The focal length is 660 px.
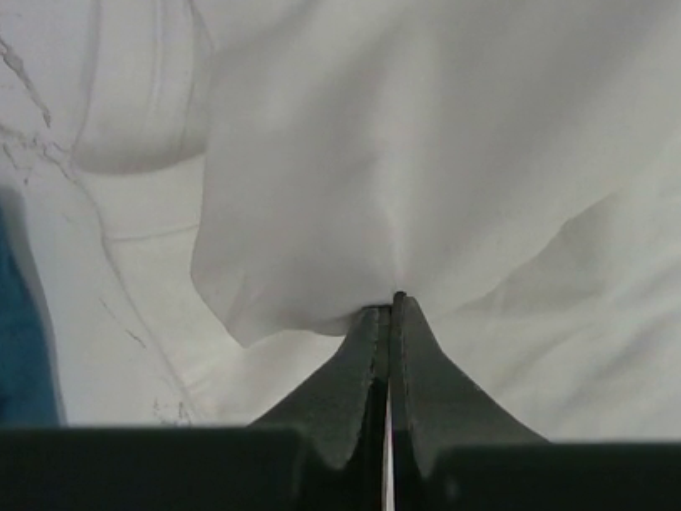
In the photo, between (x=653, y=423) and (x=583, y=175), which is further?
(x=653, y=423)

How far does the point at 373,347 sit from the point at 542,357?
0.355 feet

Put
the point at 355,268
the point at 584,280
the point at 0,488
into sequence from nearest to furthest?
the point at 0,488 < the point at 355,268 < the point at 584,280

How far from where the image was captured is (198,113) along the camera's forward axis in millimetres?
191

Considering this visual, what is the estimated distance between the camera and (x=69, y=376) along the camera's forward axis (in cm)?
22.4

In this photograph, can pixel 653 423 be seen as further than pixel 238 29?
Yes

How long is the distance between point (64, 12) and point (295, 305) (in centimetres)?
10.4

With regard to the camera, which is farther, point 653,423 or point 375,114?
point 653,423

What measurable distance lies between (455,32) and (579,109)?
1.59 inches

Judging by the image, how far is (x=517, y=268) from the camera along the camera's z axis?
0.636ft

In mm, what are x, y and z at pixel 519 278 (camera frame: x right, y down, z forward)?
(54, 7, 195)

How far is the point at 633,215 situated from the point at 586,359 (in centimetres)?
4.8

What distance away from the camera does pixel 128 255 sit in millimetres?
208

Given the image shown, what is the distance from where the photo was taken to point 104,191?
0.202m

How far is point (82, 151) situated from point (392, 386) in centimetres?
14.1

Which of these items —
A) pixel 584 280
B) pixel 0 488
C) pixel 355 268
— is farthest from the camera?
pixel 584 280

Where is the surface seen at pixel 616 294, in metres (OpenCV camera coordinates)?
(0.084, 0.012, 0.194)

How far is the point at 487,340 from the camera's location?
20.3 cm

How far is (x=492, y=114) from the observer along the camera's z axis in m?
0.180

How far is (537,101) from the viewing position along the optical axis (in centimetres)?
17.7

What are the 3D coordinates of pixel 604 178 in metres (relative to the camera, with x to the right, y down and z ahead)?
(0.076, -0.022, 0.183)

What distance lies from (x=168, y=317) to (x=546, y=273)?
119 mm

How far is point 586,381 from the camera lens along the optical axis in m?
0.204
